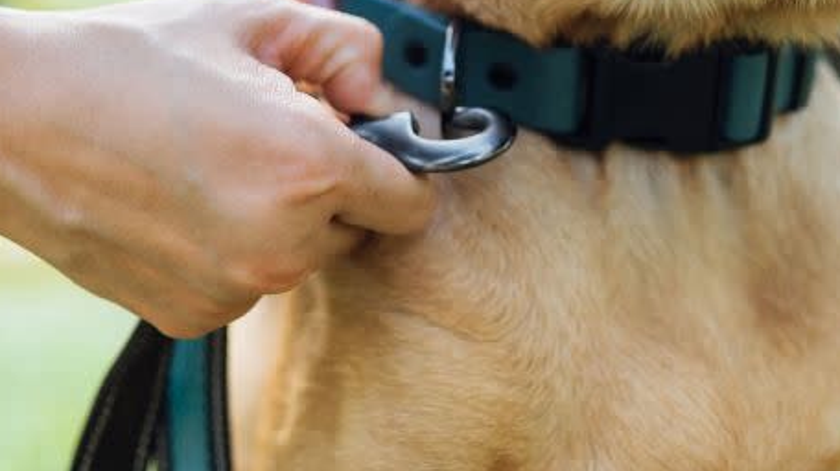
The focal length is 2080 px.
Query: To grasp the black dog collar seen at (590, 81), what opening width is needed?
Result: 25 millimetres
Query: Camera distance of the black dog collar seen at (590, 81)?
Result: 507 millimetres
